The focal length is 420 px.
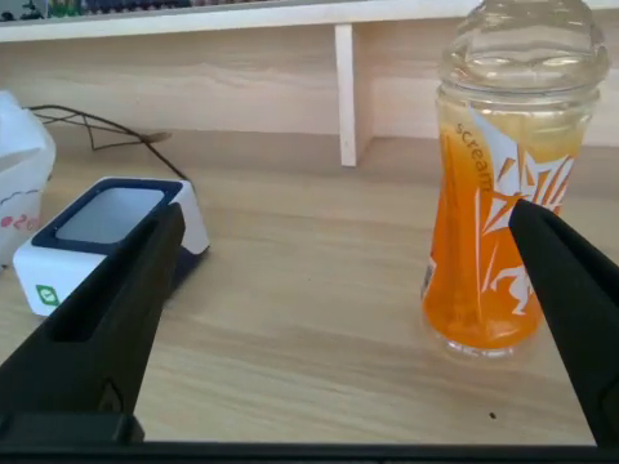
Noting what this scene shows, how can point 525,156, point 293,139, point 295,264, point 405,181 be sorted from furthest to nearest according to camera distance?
point 293,139
point 405,181
point 295,264
point 525,156

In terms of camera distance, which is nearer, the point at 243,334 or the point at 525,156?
the point at 525,156

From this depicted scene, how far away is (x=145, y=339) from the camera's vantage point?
9.1 centimetres

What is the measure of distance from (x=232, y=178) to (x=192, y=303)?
22.9 centimetres

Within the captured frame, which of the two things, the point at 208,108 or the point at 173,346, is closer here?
the point at 173,346

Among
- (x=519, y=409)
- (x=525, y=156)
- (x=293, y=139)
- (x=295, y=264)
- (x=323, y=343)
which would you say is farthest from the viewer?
(x=293, y=139)

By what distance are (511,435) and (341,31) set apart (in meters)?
0.395

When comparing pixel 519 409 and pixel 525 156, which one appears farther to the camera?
pixel 519 409

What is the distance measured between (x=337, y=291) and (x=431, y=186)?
0.617 ft

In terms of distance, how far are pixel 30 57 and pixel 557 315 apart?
2.954 ft

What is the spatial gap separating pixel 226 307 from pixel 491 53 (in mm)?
245

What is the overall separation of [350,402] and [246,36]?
1.696 ft

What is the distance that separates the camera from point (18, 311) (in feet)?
1.126

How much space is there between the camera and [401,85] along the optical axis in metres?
0.519

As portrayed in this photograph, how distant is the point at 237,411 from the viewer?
0.245m

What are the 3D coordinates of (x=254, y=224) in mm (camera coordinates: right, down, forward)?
(-54, -7, 421)

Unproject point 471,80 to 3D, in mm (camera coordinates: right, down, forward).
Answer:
(67, -63, 171)

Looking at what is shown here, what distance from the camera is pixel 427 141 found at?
0.541m

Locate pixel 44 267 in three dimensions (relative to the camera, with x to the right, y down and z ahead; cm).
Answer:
(-18.7, 2.5, 30.0)

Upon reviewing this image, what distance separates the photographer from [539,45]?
162mm

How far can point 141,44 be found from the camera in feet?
2.125

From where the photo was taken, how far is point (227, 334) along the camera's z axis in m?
0.299

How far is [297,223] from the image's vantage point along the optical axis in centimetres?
41.4
